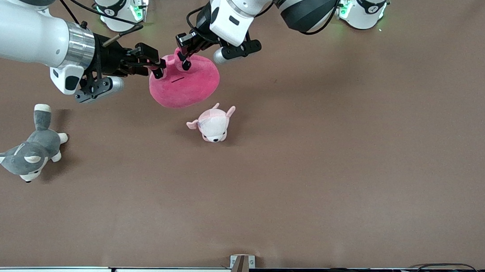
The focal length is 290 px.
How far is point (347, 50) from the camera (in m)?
1.243
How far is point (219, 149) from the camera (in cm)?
110.2
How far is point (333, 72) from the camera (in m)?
1.205
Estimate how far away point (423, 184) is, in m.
1.044
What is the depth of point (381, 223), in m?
0.999
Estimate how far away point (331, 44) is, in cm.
126.0
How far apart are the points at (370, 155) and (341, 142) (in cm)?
11.1
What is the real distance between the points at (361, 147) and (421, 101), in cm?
32.6
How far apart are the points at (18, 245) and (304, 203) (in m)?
0.977
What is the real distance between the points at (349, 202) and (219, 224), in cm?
45.8
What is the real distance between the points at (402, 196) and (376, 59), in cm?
55.7
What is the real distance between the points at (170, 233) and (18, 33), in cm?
77.5
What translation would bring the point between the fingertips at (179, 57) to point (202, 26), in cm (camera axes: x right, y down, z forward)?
7.0, -3.5, -12.2
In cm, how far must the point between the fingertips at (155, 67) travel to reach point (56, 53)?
24.8
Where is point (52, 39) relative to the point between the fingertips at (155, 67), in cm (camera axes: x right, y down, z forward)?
-9.7, -0.3, -23.9
